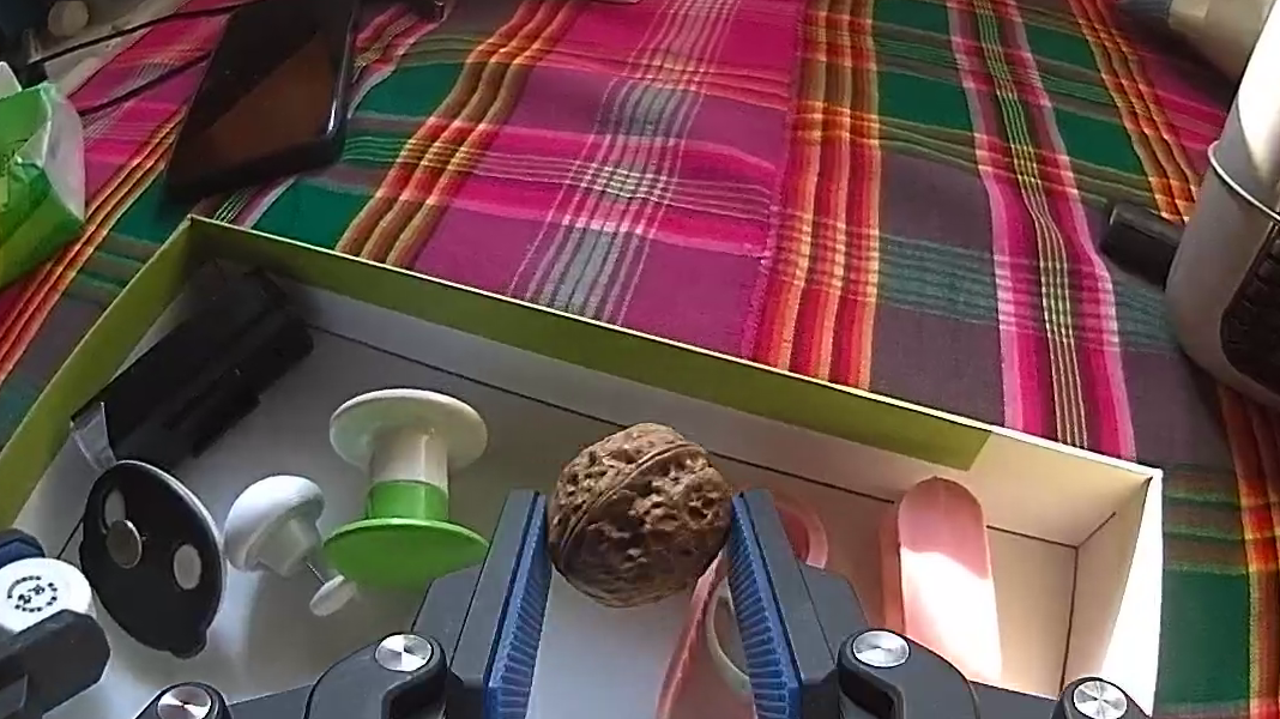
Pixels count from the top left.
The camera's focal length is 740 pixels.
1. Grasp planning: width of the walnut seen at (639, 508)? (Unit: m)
about 0.027 m
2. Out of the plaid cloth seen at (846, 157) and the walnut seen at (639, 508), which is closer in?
the walnut
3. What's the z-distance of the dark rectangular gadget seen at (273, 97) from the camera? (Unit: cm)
about 26.2 cm
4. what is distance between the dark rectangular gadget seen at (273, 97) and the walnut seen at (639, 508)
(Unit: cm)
about 24.2 cm
